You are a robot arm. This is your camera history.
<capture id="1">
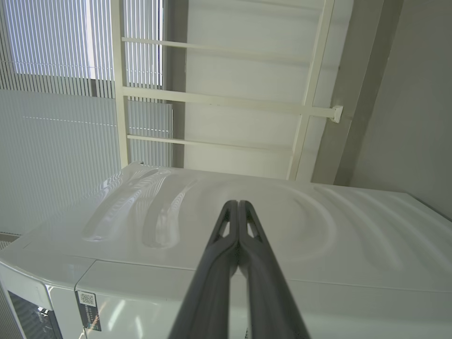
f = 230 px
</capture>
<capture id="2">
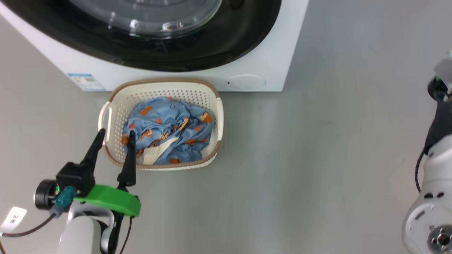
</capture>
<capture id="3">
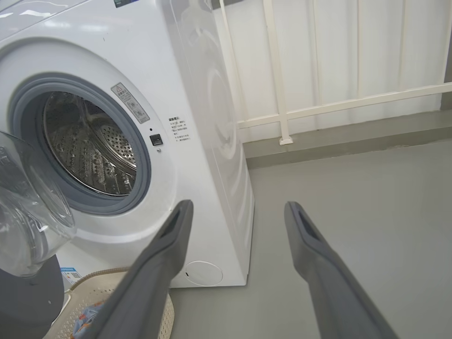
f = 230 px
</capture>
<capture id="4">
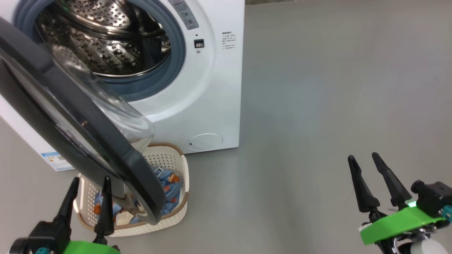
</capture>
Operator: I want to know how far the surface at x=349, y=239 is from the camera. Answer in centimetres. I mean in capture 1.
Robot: About 40.8 centimetres.
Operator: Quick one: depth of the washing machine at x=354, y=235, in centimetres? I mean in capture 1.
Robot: About 42.0 centimetres.
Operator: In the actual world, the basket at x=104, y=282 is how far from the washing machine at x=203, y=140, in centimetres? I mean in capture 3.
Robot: About 50.4 centimetres.
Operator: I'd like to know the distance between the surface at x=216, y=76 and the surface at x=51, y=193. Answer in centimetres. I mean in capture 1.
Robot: About 106.3 centimetres.
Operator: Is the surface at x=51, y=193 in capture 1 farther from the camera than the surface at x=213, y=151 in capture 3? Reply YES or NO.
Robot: YES.
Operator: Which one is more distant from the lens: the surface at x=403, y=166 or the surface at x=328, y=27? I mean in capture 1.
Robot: The surface at x=328, y=27.
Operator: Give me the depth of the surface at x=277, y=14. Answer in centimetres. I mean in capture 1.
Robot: About 84.7 centimetres.
